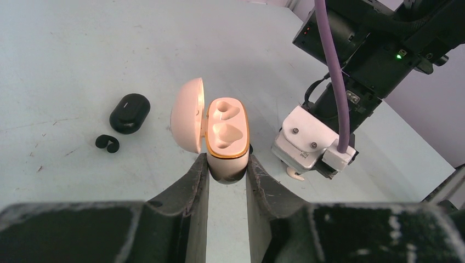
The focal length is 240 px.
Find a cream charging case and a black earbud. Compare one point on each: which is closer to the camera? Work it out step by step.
Cream charging case: at (223, 127), depth ≈ 12.7 cm
Black earbud: at (103, 139), depth ≈ 28.1 cm
Comparison: 12.7 < 28.1
Answer: cream charging case
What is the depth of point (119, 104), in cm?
30.7
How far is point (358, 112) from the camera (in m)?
0.253
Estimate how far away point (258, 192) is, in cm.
8.9
